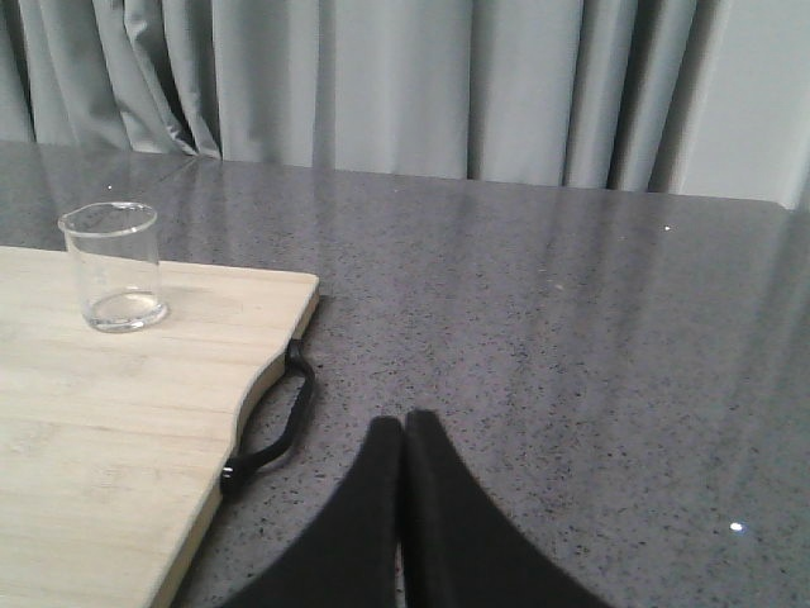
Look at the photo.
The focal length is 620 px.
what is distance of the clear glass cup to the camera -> Maybe 32.2 cm.
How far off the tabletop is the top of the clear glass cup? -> It reaches 7.4 cm.
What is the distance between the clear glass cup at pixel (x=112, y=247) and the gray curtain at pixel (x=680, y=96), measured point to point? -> Best guess: 59.7 cm.
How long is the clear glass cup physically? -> I'd say 7.3 cm.
